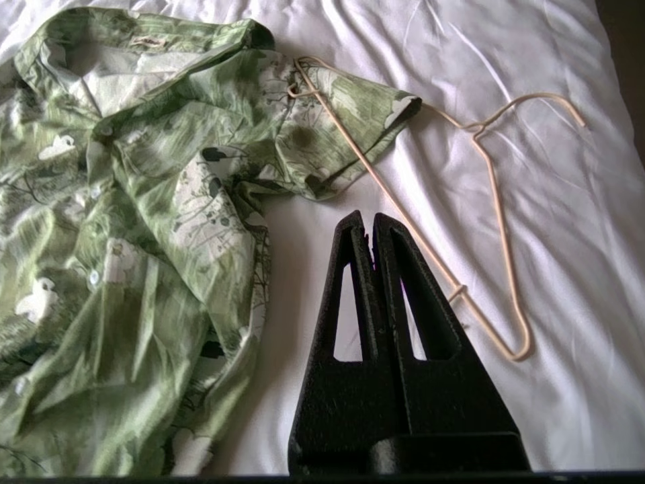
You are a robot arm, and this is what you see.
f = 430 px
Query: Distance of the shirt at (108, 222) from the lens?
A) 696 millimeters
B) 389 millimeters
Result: B) 389 millimeters
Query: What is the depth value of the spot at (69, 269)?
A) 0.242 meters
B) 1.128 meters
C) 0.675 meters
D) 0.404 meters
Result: D) 0.404 meters
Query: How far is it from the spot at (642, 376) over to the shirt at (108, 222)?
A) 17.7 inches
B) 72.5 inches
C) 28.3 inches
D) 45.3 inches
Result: A) 17.7 inches
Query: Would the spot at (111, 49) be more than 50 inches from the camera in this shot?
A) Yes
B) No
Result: B) No
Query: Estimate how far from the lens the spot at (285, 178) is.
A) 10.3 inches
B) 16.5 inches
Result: B) 16.5 inches
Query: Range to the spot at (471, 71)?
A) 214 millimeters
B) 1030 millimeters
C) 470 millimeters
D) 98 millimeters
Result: C) 470 millimeters
